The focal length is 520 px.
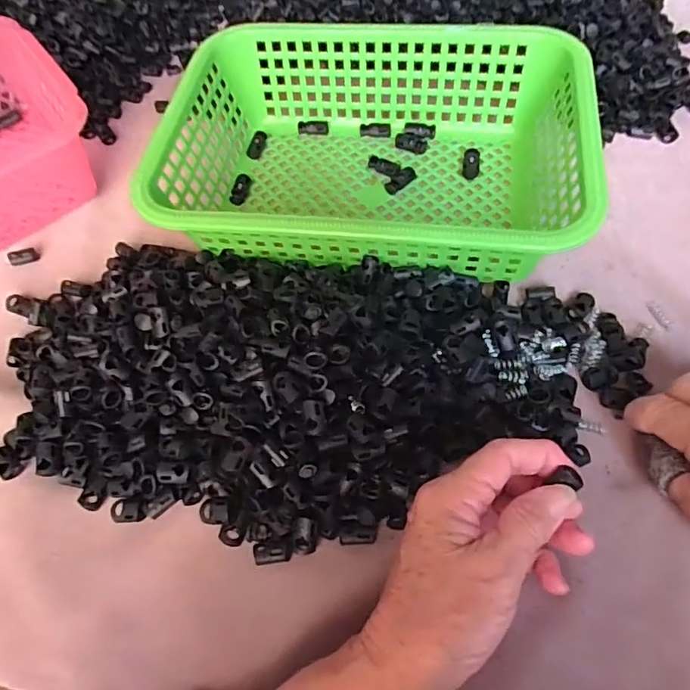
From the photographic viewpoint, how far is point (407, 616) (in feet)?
0.721

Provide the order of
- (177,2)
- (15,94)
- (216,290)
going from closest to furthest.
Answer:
1. (216,290)
2. (15,94)
3. (177,2)

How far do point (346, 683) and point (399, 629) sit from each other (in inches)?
1.20

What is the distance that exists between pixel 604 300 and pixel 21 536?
398 millimetres

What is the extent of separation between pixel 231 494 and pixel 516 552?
15.5 centimetres

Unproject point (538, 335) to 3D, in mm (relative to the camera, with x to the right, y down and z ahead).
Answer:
(126, -6, 341)

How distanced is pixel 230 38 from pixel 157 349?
271 millimetres

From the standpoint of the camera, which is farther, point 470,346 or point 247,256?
point 247,256

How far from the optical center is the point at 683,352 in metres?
0.336

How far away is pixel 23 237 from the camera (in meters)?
0.423

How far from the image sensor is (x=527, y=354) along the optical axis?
0.335 m

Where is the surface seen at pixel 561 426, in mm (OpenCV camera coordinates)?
(128, 48, 311)

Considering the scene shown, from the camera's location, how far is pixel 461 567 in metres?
0.221

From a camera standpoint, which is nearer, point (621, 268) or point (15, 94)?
point (621, 268)

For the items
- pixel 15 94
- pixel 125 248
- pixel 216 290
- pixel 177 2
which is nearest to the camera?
pixel 216 290

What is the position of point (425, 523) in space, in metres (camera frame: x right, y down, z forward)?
(0.037, 0.081, 0.238)

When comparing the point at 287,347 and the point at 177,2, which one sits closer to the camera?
the point at 287,347

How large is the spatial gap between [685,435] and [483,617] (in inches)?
5.18

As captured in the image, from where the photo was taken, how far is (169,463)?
0.296m

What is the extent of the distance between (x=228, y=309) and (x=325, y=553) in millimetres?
160

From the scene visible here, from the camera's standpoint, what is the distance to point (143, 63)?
54.0 centimetres

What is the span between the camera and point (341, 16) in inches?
20.65

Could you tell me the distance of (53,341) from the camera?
35.6cm
